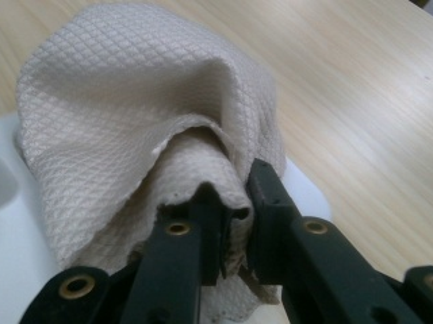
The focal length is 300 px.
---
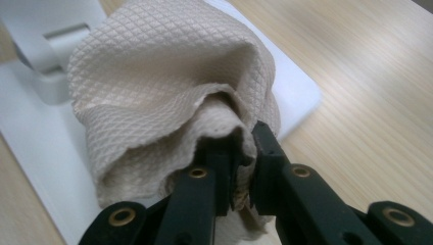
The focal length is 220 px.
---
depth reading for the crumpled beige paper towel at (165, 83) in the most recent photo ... 3.5 inches
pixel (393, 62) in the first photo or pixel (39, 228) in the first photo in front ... pixel (39, 228) in the first photo
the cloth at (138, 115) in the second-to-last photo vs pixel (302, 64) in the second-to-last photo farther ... pixel (302, 64) in the second-to-last photo
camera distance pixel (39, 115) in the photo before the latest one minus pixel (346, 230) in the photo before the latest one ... -2.5 inches
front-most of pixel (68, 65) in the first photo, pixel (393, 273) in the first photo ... pixel (68, 65) in the first photo
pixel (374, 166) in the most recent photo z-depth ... 6.1 inches
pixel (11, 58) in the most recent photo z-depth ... 5.4 inches
